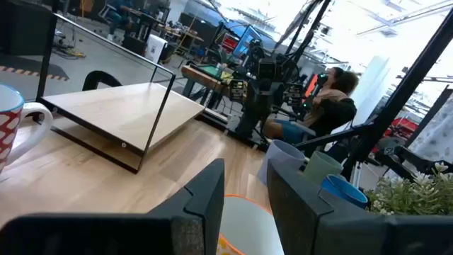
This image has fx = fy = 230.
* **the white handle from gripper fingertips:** 27 cm.
